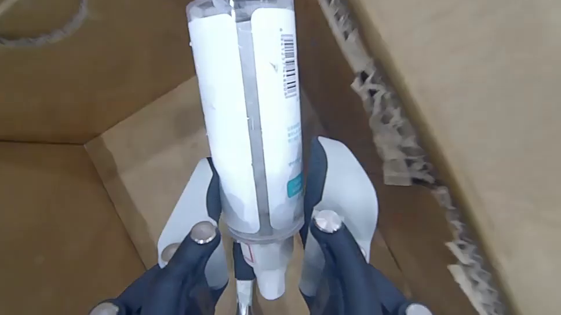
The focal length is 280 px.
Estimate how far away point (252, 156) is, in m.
0.102
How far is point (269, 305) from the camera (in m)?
0.257
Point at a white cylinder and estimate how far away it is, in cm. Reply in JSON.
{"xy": [243, 34], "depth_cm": 8.5}
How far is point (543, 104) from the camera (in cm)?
8.7
